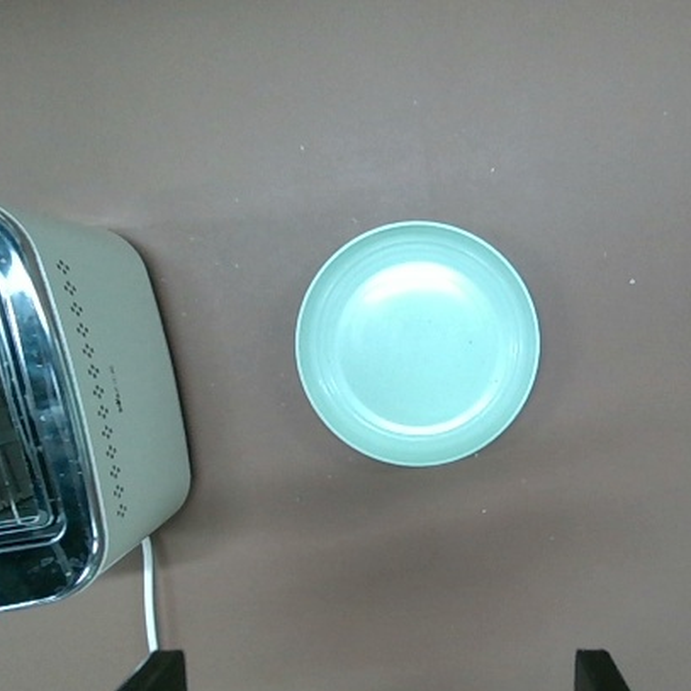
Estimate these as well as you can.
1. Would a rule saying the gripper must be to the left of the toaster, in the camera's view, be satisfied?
no
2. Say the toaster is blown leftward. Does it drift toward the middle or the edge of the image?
the edge
